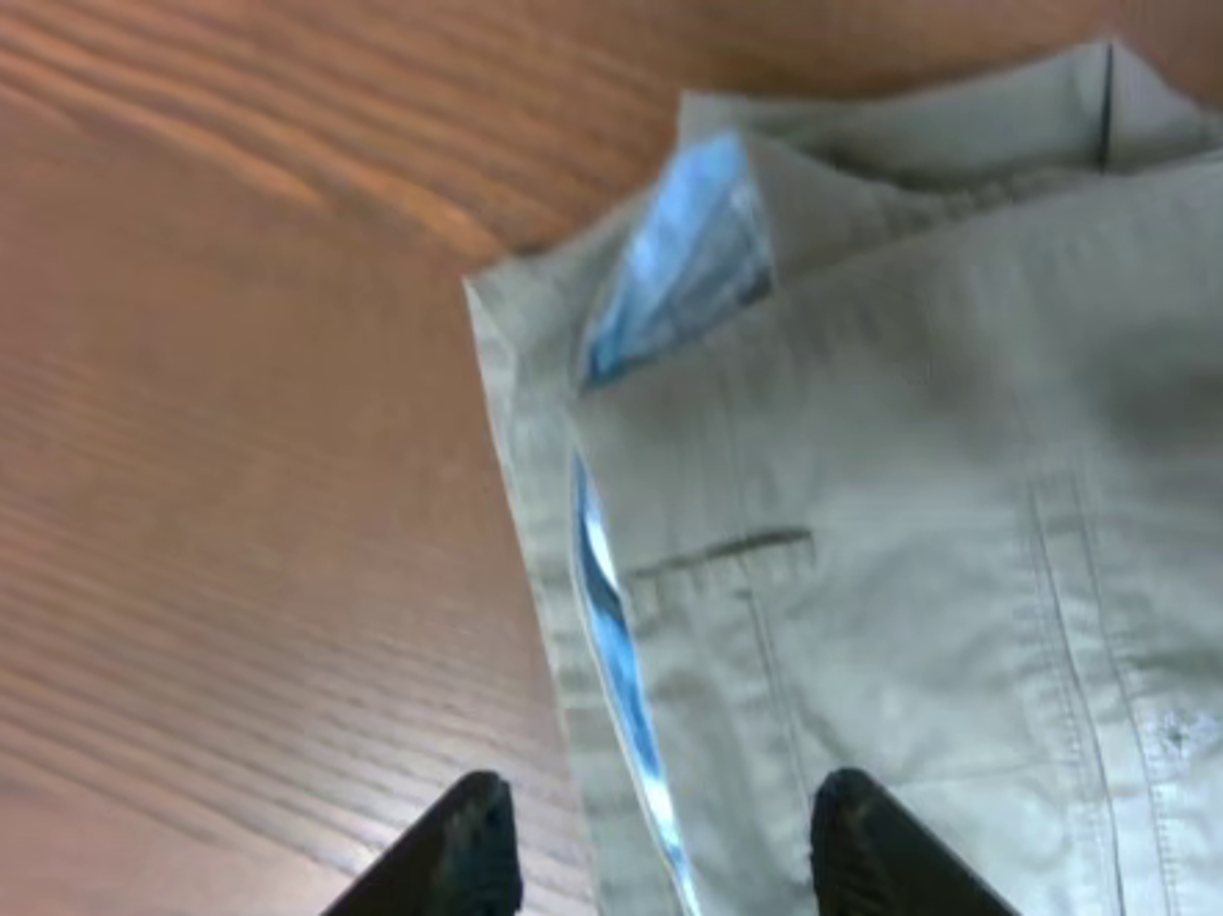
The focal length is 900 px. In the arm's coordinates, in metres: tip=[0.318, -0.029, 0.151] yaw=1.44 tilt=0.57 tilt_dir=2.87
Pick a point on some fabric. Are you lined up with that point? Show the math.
Fabric: at (1074, 493)
Going straight down, the gripper lands at: (614, 681)
Offset right in the picture: about 0.127 m
Offset up in the picture: about 0.052 m
Picture right, in the arm's axes = (cos(yaw), sin(yaw)) = (cos(1.44), sin(1.44)) = (0.130, 0.991)
Picture up, in the arm's axes = (-sin(yaw), cos(yaw)) = (-0.991, 0.130)
Move = offset right * picture right + offset up * picture up = 0.127 * (0.130, 0.991) + 0.052 * (-0.991, 0.130) = (-0.035, 0.133) m
Target = tip + move = (0.318, -0.029) + (-0.035, 0.133) = (0.283, 0.104) m
Distance to move = sqrt((-0.035)^2 + 0.133^2) = 0.138 m
Lined up (within 0.02 m)? 0.138 >= 0.02, so no
